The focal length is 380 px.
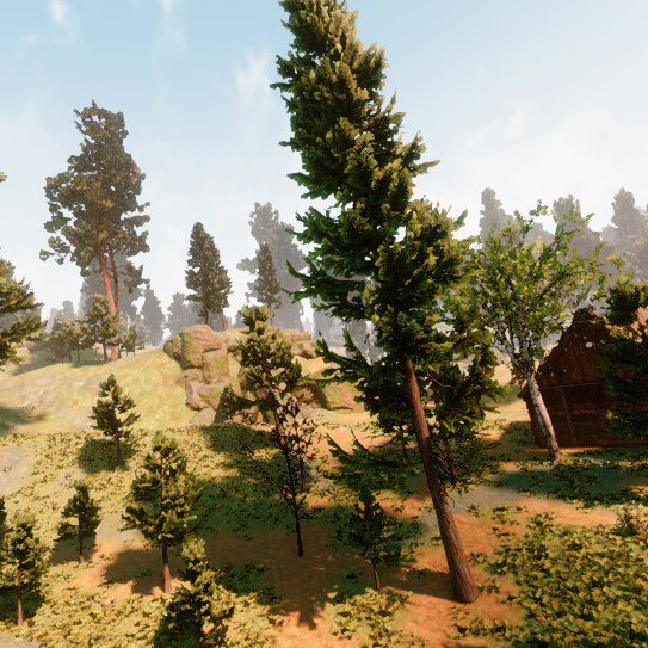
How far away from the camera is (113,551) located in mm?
19396

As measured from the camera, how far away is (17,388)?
4141cm

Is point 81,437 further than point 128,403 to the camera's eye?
Yes

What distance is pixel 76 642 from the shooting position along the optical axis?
1293cm

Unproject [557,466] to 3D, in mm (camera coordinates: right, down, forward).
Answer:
(12620, 7600, 21365)

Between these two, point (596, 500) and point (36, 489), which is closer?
point (596, 500)

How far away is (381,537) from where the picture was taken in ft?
49.9

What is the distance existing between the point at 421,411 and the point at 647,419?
998 cm

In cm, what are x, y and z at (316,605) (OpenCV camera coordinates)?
(-29, 1044, 1475)

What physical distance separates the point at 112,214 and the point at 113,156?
8856 mm

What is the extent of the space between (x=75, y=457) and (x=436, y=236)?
1142 inches

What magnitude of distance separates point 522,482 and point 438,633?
9875 mm

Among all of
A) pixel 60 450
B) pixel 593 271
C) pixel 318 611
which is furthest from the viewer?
pixel 60 450

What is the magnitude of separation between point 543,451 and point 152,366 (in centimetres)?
3794

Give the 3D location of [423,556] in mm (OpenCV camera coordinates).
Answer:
(4141, 9723, 16659)

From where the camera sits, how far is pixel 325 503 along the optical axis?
22.7 m

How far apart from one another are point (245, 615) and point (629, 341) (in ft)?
63.0

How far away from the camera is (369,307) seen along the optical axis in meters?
13.1

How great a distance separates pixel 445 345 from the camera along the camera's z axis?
10609mm

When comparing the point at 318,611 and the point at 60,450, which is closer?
the point at 318,611

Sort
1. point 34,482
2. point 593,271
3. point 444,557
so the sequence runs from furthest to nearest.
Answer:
point 34,482, point 593,271, point 444,557

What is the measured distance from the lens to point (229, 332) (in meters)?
55.9

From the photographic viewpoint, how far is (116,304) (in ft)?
198
